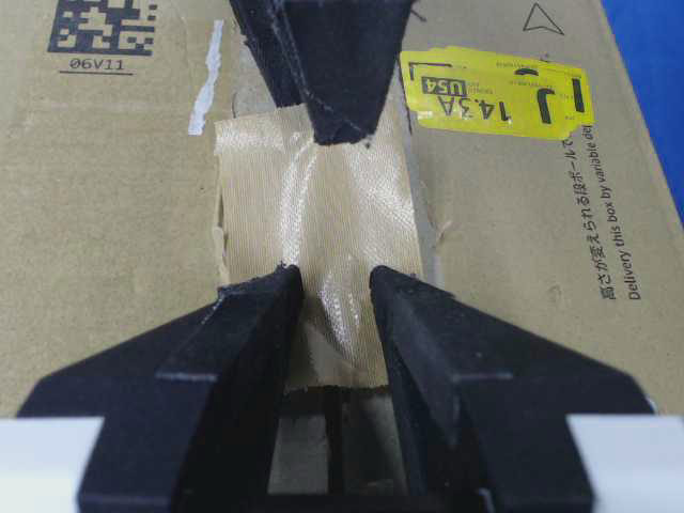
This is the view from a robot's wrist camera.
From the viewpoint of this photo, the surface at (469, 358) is 10 cm away.
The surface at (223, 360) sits 10 cm from the camera.
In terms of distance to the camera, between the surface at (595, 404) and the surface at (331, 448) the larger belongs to the surface at (331, 448).
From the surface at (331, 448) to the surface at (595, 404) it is 8 cm.
